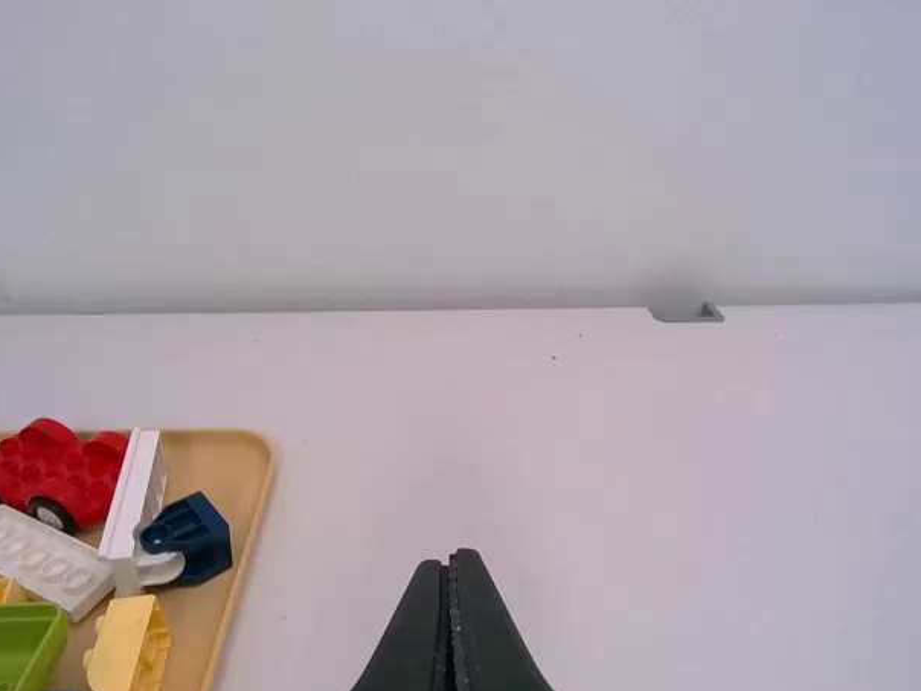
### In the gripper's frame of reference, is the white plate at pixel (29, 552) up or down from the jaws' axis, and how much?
Shift 14.5 cm down.

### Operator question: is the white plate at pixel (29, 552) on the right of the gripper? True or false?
false

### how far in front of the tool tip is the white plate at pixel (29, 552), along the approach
16.2 cm or so.

